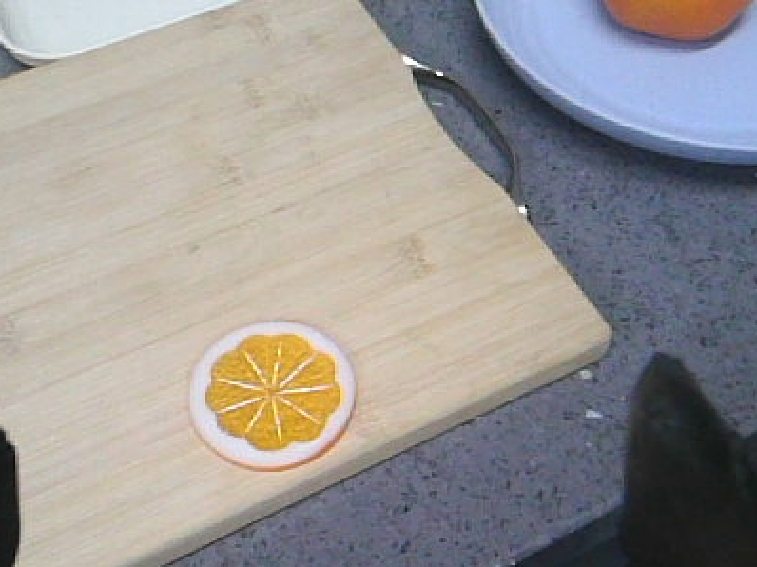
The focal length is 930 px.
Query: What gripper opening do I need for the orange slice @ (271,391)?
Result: ~5.7 cm
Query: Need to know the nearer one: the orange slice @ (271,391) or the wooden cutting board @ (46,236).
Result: the orange slice
